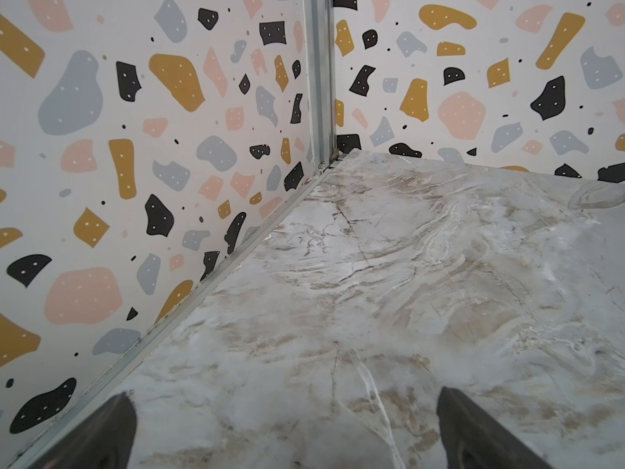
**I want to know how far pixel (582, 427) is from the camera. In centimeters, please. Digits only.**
18.9

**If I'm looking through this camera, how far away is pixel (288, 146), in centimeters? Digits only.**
47.1

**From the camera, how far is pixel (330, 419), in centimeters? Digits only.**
19.6

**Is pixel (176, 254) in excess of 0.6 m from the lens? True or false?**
false

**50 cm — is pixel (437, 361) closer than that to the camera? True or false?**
true

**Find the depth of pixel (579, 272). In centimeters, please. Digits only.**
28.0

